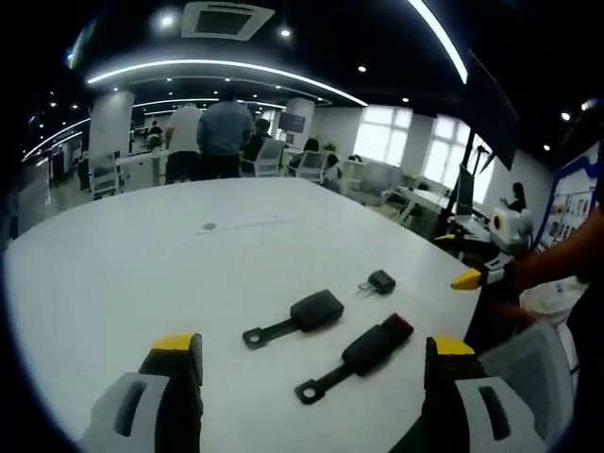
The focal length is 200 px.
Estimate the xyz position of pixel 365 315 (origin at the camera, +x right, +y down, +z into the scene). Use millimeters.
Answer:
(94, 128, 317)

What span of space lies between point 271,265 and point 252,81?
5898 mm

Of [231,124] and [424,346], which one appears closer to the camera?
[424,346]

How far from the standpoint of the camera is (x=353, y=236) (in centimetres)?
60.1

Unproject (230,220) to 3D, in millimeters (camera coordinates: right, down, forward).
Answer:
(-235, -61, 552)

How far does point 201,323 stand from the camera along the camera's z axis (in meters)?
0.240

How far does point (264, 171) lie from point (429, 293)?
9.257 feet

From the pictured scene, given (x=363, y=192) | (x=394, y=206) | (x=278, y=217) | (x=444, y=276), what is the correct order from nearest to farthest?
(x=444, y=276) → (x=278, y=217) → (x=394, y=206) → (x=363, y=192)

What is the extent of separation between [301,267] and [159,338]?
301mm

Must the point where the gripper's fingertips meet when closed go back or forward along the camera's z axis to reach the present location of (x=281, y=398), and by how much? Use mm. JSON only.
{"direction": "forward", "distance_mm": 58}

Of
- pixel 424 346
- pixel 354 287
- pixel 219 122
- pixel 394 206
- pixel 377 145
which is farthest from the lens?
pixel 377 145

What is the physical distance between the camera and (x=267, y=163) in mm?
2769

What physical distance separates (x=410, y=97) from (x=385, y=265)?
471.9cm

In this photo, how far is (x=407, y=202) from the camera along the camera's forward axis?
7.279 ft

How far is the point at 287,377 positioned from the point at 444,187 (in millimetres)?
4284

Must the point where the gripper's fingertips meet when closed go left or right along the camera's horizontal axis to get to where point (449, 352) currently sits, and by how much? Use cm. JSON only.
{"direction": "right", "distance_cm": 6.4}

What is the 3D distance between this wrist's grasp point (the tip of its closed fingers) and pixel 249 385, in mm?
147

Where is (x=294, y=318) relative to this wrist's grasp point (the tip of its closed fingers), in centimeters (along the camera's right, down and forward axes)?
(-2.7, 5.5, 16.2)

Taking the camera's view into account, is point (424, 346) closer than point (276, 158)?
Yes

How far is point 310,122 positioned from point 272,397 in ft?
23.513

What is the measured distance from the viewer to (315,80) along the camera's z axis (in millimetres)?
3774

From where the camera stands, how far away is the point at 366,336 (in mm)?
245

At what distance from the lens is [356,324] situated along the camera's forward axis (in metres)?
0.297

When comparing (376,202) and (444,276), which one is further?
(376,202)

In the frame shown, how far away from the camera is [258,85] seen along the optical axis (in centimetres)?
436.7

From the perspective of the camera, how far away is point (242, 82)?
407.1cm

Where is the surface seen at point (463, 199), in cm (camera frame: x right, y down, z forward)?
(68.6, -18.6, 68.8)
